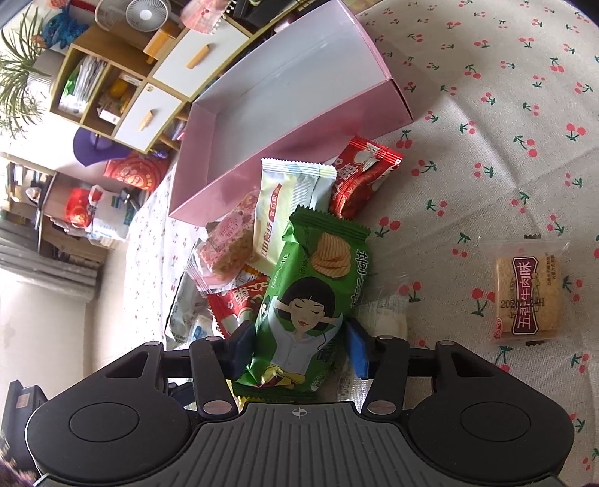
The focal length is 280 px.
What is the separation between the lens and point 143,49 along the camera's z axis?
75.1 centimetres

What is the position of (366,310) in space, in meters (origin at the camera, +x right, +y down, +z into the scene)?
(0.037, 0.030, 0.154)

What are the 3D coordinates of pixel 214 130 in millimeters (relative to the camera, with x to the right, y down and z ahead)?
(-122, -180, 354)

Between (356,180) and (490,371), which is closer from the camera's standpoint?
(490,371)

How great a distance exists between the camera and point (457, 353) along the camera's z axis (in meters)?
0.08

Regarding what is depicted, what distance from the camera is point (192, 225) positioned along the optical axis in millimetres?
324

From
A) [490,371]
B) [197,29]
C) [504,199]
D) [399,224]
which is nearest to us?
[490,371]

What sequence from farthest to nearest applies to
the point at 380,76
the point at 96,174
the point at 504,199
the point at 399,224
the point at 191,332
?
1. the point at 96,174
2. the point at 191,332
3. the point at 380,76
4. the point at 399,224
5. the point at 504,199

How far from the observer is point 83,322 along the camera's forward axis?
6.451ft

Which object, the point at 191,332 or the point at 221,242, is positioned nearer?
the point at 221,242

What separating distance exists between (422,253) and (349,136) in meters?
0.10

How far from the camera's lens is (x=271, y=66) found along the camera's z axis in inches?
11.42

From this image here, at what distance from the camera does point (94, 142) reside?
40.01 inches

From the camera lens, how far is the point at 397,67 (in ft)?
0.62

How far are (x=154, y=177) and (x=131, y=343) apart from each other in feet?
4.07

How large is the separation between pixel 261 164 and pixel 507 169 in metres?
0.17

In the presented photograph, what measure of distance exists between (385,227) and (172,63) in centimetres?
106.5

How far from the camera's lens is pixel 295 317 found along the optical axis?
138mm

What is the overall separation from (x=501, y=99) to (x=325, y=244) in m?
0.16

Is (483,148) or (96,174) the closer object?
(483,148)

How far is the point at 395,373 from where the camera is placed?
2.79 inches

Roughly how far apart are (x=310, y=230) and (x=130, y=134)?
129.9cm

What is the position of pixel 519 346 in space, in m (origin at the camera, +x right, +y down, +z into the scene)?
(0.110, 0.044, 0.104)
